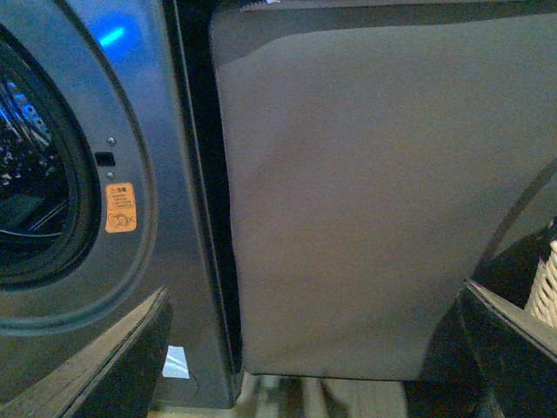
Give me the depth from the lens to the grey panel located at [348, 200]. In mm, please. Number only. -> 382
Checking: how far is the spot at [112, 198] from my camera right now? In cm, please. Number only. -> 38.2
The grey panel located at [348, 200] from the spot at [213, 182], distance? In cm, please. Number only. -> 15.4
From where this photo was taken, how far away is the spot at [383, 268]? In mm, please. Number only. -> 430
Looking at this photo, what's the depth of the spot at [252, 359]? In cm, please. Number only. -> 56.2
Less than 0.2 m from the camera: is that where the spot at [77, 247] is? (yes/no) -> no
